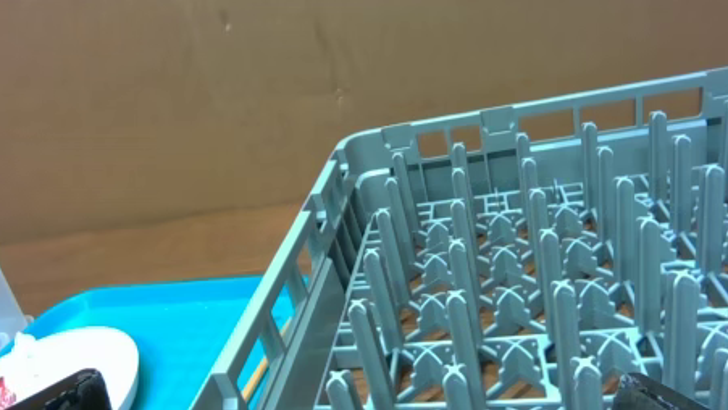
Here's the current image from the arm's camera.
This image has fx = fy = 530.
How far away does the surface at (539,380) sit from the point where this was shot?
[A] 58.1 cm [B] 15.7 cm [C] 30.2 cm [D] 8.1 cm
[C]
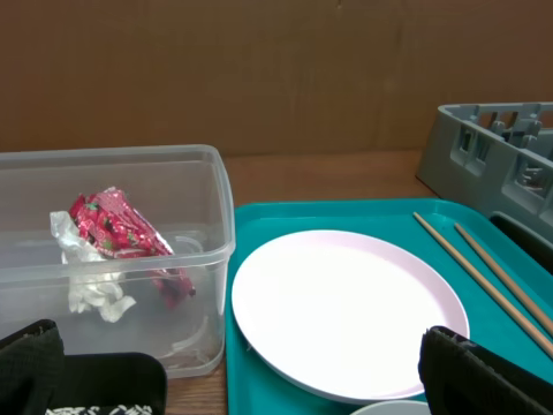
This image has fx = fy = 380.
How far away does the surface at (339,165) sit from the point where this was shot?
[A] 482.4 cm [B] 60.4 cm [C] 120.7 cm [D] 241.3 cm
[B]
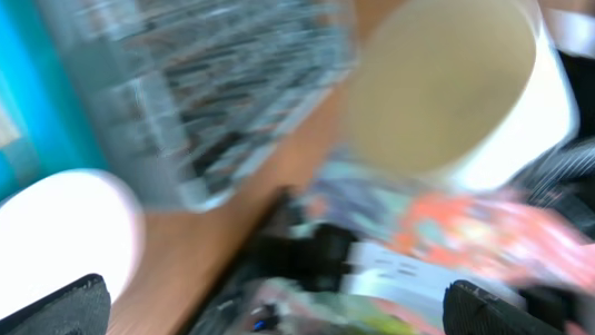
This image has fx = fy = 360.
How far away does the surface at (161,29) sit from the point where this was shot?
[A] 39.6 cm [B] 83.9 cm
[A]
